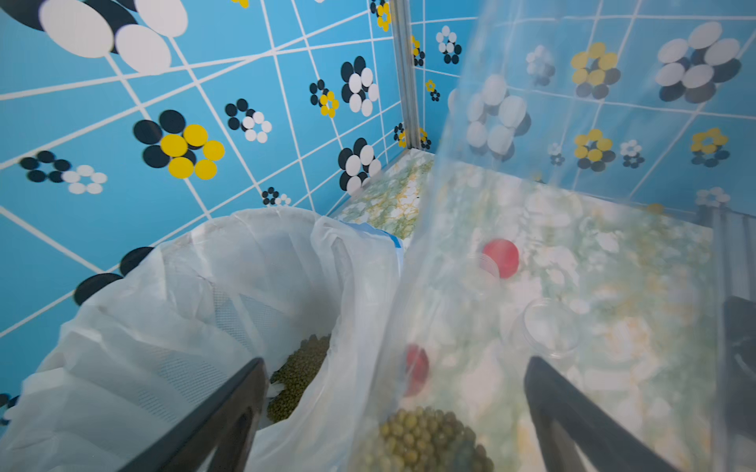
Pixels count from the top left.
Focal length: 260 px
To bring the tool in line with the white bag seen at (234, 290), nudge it left.
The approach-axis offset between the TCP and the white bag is eight inches.
